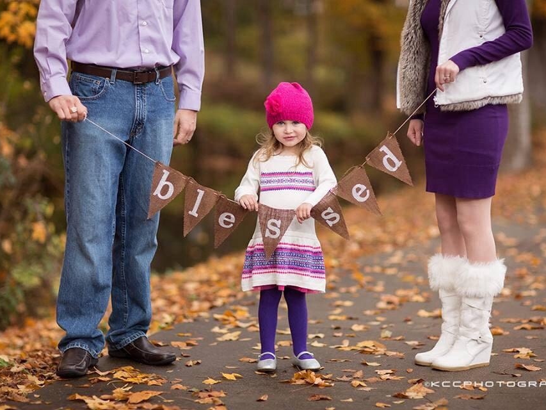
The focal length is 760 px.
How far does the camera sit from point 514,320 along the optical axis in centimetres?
548

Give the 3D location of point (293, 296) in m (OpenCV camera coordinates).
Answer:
(0.11, 0.51, 4.24)

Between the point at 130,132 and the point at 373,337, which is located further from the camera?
the point at 373,337

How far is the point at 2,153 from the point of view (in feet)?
24.9

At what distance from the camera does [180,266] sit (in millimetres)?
12203

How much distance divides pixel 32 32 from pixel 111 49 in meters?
3.47

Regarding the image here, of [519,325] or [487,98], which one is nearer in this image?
[487,98]

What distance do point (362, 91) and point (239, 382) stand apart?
86.8 ft

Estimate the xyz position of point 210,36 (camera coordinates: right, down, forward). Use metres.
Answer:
(-3.00, -8.11, 36.55)

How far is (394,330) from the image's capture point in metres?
5.34

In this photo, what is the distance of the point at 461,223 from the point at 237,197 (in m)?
1.27

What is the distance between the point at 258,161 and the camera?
426cm

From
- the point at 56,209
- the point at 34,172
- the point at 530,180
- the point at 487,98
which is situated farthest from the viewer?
the point at 530,180

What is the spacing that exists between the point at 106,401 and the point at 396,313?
115 inches

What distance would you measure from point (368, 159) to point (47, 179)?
855cm

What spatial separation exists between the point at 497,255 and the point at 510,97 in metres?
4.44

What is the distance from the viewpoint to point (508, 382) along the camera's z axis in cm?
393

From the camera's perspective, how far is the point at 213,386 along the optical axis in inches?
158

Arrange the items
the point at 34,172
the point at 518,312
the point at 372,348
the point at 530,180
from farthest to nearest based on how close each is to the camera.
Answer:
the point at 530,180 → the point at 34,172 → the point at 518,312 → the point at 372,348

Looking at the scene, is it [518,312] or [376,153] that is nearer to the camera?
[376,153]

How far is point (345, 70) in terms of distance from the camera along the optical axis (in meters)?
32.5

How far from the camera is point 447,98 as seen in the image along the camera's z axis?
13.4 feet

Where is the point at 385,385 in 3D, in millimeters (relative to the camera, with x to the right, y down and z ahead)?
(593, 948, 3972)
